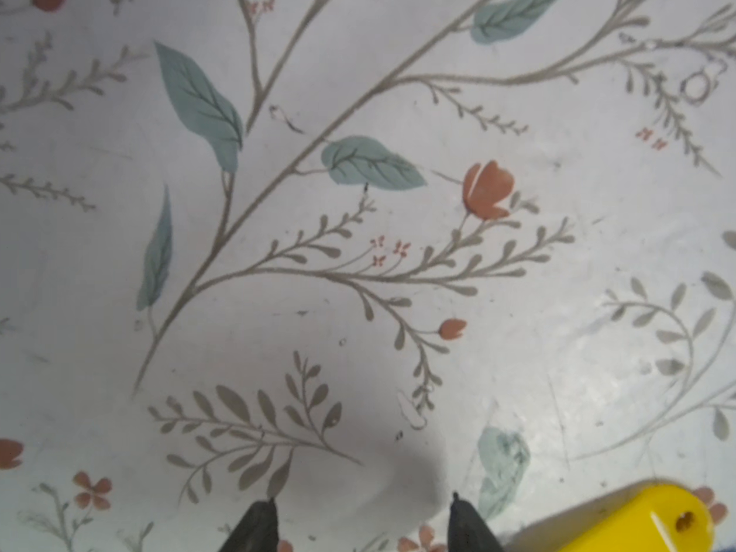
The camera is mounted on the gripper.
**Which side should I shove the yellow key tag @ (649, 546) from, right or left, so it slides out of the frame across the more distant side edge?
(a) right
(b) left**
(a)

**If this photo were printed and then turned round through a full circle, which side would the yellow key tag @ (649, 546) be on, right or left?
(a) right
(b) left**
(a)

